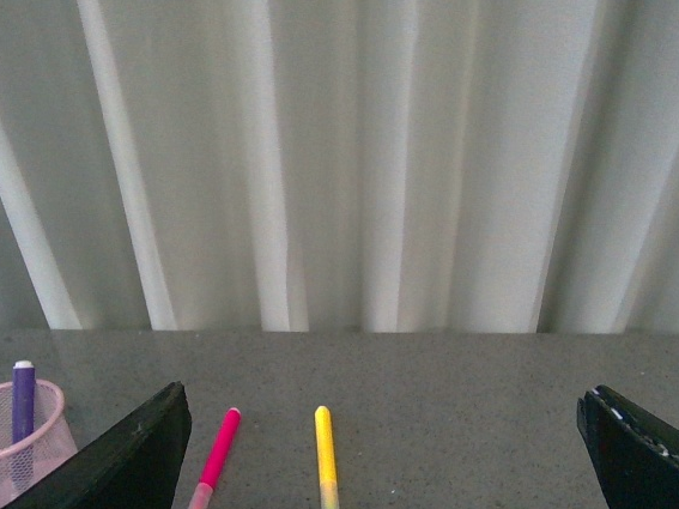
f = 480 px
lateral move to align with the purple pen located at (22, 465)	Left by 24 cm.
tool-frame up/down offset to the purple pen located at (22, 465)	Down by 21 cm.
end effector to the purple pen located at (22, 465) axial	16 cm.
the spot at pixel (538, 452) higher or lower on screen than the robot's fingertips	Lower.
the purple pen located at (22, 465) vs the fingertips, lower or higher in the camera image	Lower.
